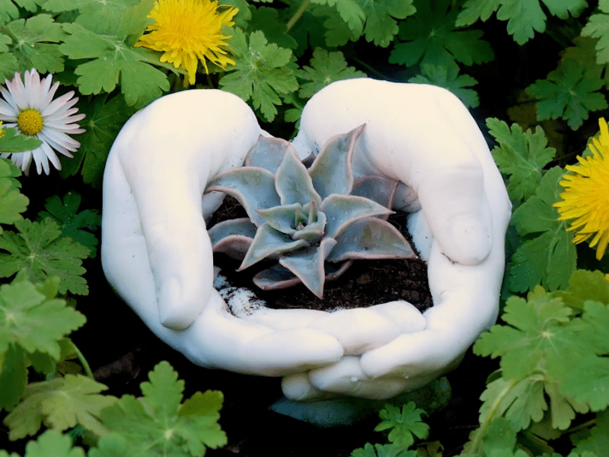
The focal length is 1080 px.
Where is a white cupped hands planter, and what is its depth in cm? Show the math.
Position in the image: (309, 338)
Edges: (105, 222), (501, 250)
Size in the image = sqrt((501 - 105)**2 + (250 - 222)**2) = 397 px
Real size ~ 14.3 cm
Distance = focal length * real size / size in the image = 1080 * 14.3 / 397 = 38.9 cm
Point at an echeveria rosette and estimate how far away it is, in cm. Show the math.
Position in the image: (305, 214)
Edges: (206, 190), (398, 231)
Size in the image = sqrt((398 - 206)**2 + (231 - 190)**2) = 196 px
Real size ~ 7.3 cm
Distance = focal length * real size / size in the image = 1080 * 7.3 / 196 = 40.2 cm
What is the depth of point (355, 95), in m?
0.428
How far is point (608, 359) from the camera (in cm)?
34.5
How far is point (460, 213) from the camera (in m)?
0.388
